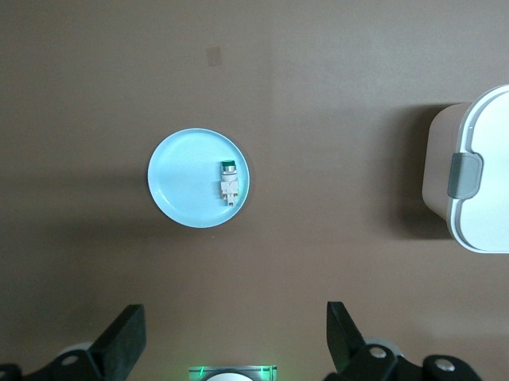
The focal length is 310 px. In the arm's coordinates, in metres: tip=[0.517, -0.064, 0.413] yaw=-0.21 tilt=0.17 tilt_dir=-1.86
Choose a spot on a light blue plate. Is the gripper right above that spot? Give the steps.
Light blue plate: pixel (184, 166)
Spot straight below the gripper: (254, 168)
Error right in the picture ~ -0.128 m
Error up in the picture ~ 0.009 m
Picture right, in the arm's axes = (cos(yaw), sin(yaw)) = (cos(-0.21), sin(-0.21)) = (0.978, -0.208)
Picture up, in the arm's axes = (-sin(yaw), cos(yaw)) = (0.208, 0.978)
Move = error right * picture right + error up * picture up = -0.128 * (0.978, -0.208) + 0.009 * (0.208, 0.978) = (-0.123, 0.035) m
Goal = tip + move = (0.517, -0.064) + (-0.123, 0.035) = (0.394, -0.029) m
Distance to move = sqrt((-0.123)**2 + 0.035**2) = 0.128 m
Lined up (within 0.02 m)? 0.128 >= 0.02, so no
